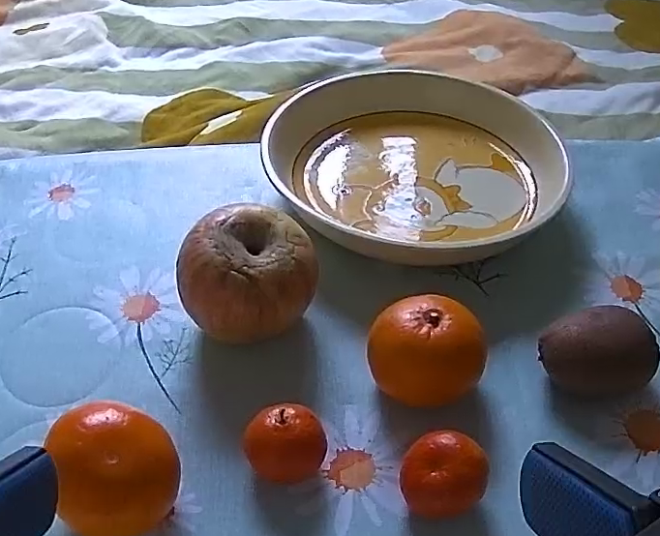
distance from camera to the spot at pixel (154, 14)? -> 1101 millimetres.
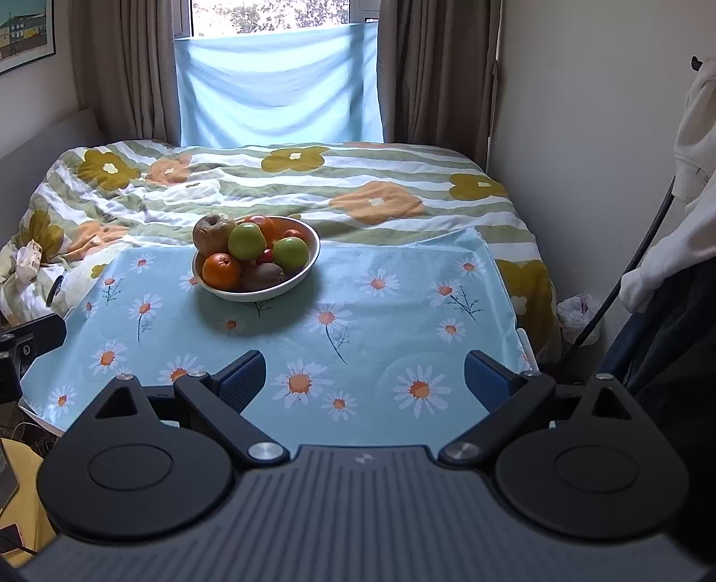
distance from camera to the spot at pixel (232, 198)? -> 1074 millimetres.
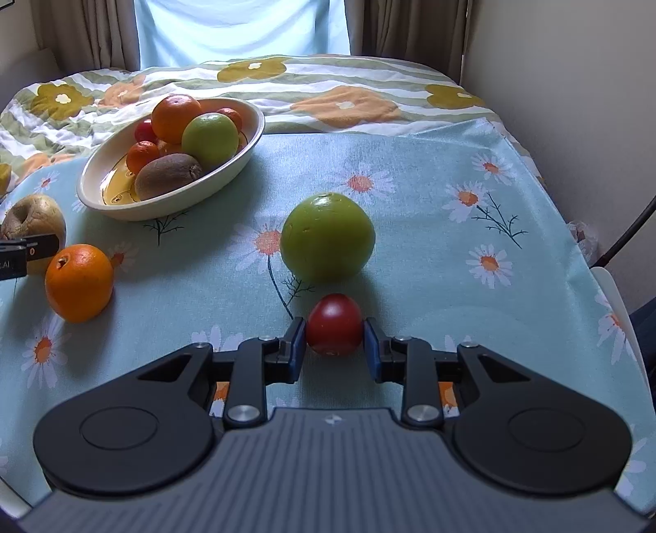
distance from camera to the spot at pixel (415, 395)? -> 65 millimetres.
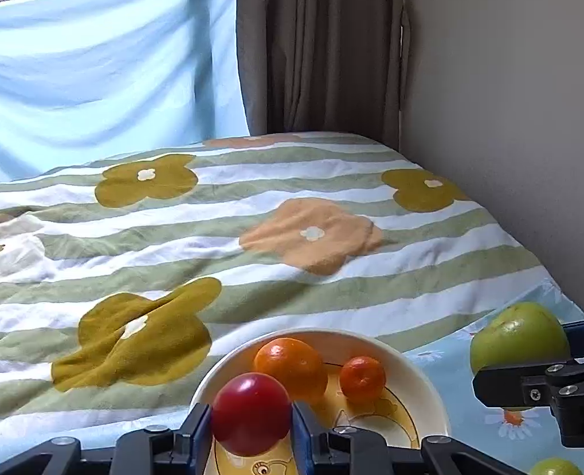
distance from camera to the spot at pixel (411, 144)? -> 1468 millimetres.
